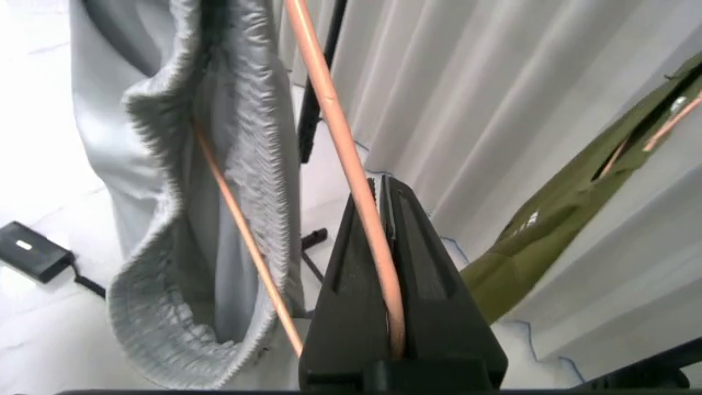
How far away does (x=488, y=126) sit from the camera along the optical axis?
1.164m

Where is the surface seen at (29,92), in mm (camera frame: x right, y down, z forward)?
(-1330, -439, 1487)

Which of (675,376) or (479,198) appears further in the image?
(479,198)

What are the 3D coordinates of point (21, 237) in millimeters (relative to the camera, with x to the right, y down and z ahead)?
(-931, 118, 1016)

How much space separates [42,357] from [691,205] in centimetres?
159.8

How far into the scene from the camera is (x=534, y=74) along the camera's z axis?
1.001m

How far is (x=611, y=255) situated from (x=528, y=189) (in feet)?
0.948

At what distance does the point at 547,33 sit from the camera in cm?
95.7

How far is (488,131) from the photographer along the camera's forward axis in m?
1.156

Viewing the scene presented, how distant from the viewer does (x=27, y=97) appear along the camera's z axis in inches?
57.90

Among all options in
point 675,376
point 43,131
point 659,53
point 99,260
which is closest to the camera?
point 675,376

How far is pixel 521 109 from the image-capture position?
105.6 centimetres

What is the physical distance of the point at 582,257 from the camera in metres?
0.979

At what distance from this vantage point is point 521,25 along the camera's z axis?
39.66 inches

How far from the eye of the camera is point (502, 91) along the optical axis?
44.19 inches

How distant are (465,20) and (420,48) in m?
0.175

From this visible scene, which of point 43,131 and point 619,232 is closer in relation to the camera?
point 619,232

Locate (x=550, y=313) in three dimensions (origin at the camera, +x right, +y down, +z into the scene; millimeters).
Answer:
(678, 384, 1153)

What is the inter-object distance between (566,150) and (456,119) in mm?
394

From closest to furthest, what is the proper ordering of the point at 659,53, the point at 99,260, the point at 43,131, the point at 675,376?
the point at 675,376 → the point at 659,53 → the point at 99,260 → the point at 43,131

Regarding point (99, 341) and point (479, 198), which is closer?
point (99, 341)

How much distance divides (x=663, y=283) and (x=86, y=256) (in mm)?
1618

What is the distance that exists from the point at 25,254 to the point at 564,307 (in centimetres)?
161.0
